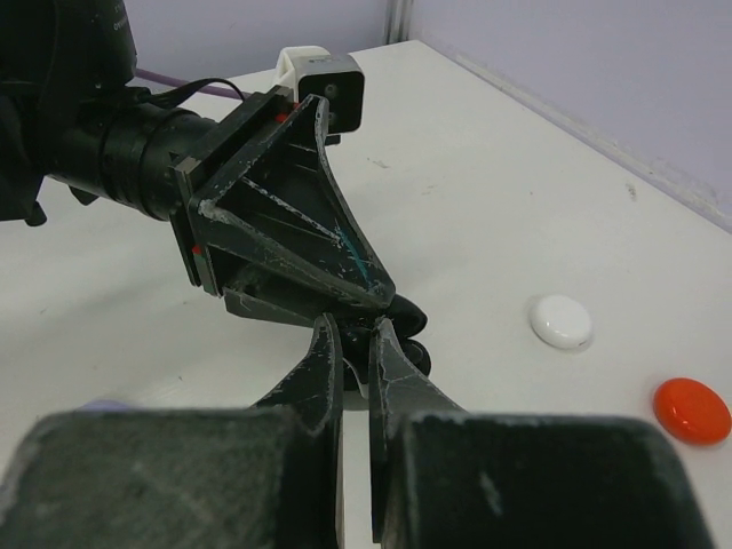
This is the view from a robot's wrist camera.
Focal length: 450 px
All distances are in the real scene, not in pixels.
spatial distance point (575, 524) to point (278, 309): 17.7 centimeters.
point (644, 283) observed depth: 41.9 centimeters.
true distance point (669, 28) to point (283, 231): 49.9 centimeters.
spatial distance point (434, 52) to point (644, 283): 50.4 centimeters.
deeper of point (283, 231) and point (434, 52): Point (434, 52).
